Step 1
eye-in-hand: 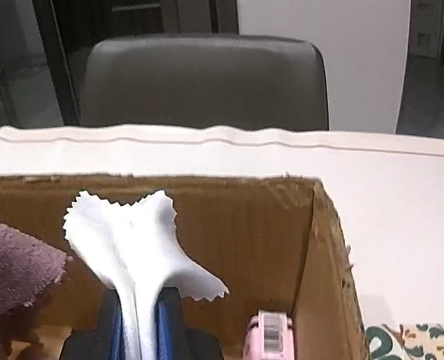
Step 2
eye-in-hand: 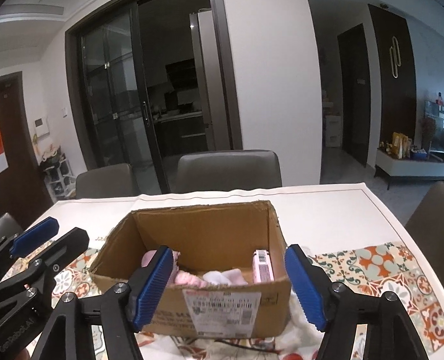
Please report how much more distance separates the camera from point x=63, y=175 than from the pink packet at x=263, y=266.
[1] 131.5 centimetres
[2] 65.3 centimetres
1
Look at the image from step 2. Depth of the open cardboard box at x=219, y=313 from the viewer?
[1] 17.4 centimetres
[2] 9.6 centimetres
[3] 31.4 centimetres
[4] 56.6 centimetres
1
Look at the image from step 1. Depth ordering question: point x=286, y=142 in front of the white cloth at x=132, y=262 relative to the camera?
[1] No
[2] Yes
1
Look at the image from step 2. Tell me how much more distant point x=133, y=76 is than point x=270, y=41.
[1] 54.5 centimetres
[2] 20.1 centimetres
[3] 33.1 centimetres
3
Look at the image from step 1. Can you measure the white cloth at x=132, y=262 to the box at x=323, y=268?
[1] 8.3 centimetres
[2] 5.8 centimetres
1
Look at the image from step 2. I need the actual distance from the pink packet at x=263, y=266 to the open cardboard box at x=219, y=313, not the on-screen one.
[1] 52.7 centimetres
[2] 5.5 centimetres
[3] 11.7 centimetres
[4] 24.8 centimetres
3
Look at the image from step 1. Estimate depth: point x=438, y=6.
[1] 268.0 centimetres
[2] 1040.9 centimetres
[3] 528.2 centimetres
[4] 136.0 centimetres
1
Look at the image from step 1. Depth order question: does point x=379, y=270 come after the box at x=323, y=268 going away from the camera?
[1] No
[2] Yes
2
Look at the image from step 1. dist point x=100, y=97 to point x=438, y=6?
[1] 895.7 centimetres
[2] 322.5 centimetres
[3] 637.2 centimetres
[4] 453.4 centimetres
2
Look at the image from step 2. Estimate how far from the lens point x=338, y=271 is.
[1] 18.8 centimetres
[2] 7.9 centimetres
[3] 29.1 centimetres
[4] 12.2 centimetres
3
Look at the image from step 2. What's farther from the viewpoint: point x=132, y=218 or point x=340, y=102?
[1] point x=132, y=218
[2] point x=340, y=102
2
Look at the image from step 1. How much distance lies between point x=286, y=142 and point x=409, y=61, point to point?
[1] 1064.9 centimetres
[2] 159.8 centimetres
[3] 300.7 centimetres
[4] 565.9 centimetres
3
